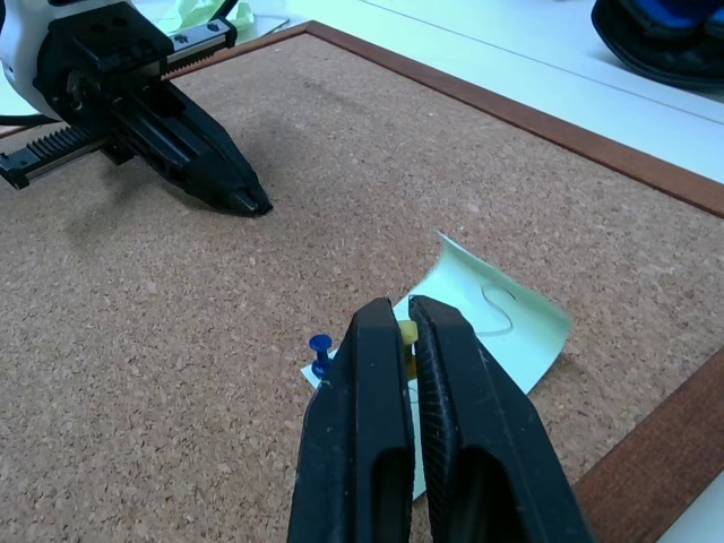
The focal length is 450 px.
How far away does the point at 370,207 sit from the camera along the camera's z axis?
192 millimetres

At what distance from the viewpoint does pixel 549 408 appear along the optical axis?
12.1cm

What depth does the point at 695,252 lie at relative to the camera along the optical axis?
153mm

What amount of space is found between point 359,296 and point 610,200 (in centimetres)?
11.0

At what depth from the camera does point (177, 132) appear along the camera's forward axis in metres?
0.197

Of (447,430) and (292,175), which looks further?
(292,175)

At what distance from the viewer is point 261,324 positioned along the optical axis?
0.507ft

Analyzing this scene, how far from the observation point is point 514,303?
0.147 meters

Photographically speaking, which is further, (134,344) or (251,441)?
(134,344)

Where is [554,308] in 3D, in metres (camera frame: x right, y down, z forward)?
(0.062, 0.011, 0.138)

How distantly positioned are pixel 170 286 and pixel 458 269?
11.0 cm

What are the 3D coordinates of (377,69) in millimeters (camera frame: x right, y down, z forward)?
(14, -136, 296)

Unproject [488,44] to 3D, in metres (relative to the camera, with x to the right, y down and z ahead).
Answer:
(0.101, -0.173, 0.335)

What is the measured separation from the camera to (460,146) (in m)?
0.218

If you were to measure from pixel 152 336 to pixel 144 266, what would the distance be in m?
0.040

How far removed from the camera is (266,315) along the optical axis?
0.157 metres

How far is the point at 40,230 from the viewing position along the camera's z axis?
212 millimetres

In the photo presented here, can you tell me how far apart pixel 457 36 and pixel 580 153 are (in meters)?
0.205

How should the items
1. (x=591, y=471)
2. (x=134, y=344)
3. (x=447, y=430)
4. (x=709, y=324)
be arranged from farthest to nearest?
1. (x=134, y=344)
2. (x=709, y=324)
3. (x=591, y=471)
4. (x=447, y=430)

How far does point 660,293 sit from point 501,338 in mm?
56

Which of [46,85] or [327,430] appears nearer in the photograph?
[327,430]

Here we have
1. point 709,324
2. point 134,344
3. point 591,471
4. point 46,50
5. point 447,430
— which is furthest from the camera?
point 46,50

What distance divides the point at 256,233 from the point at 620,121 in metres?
0.205
